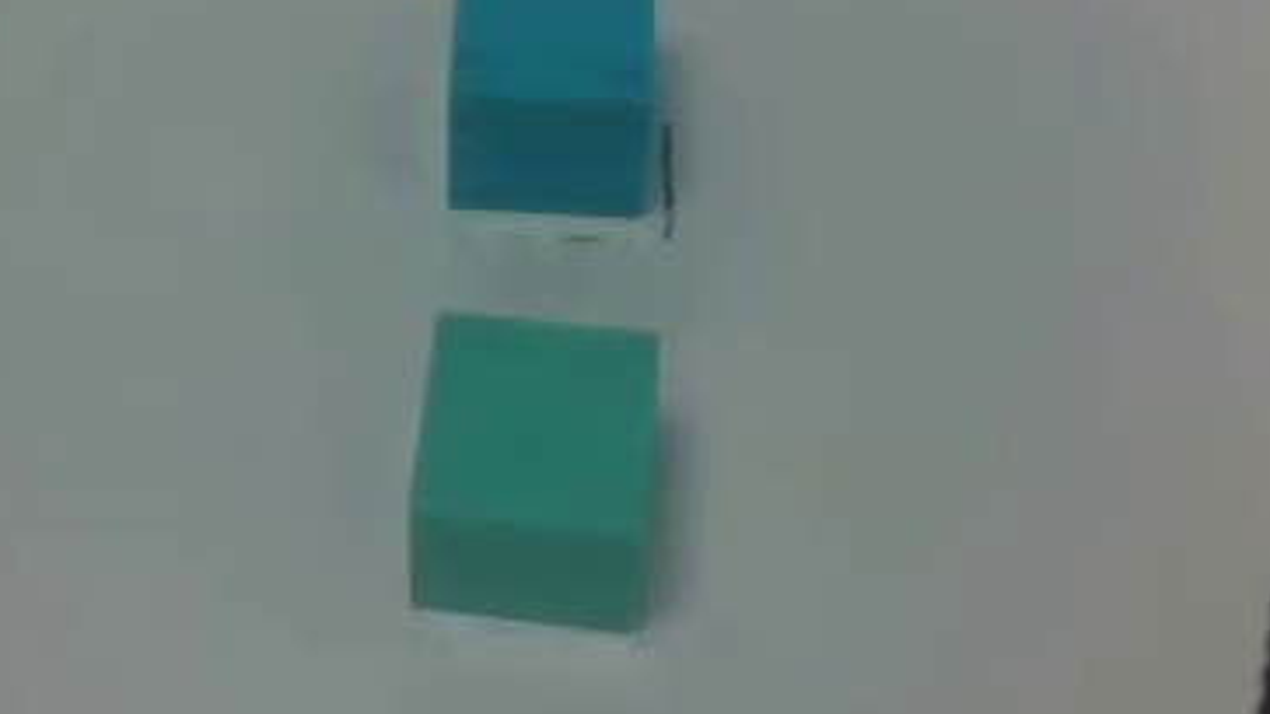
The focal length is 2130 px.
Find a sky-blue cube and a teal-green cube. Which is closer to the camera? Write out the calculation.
Sky-blue cube: at (551, 68), depth ≈ 41.6 cm
Teal-green cube: at (537, 463), depth ≈ 36.7 cm
Depths: 36.7 < 41.6
Answer: teal-green cube
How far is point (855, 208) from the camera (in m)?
0.442
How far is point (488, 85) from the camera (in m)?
0.414
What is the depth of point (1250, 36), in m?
0.470
